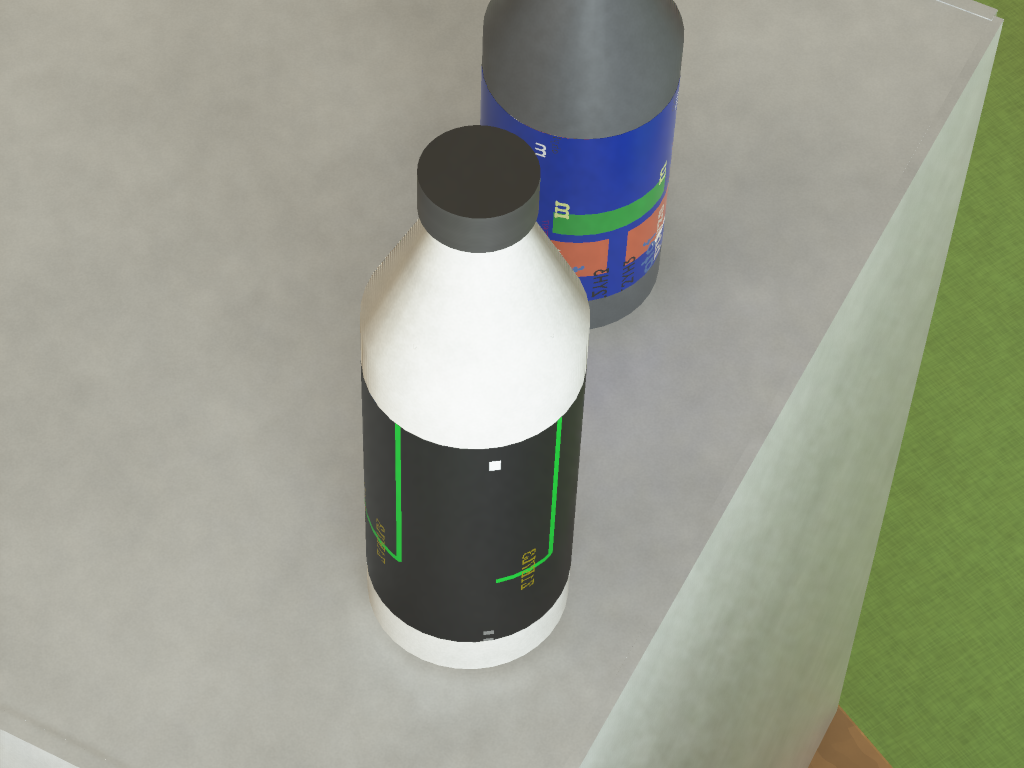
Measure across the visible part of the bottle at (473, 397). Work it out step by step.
Actual span ~ 5.8 cm
Opposite edges: (362, 397), (584, 397)
Span in pixels = 584 - 362 = 222 px
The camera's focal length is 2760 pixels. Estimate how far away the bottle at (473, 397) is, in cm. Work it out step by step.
Depth = focal length * actual span / span in pixels = 2760 * 5.8 / 222 = 72.1 cm
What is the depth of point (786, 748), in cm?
121.6
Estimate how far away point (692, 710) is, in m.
0.928
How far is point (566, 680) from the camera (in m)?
0.797
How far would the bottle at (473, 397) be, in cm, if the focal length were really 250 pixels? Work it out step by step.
Depth = focal length * actual span / span in pixels = 250 * 5.8 / 222 = 6.5 cm
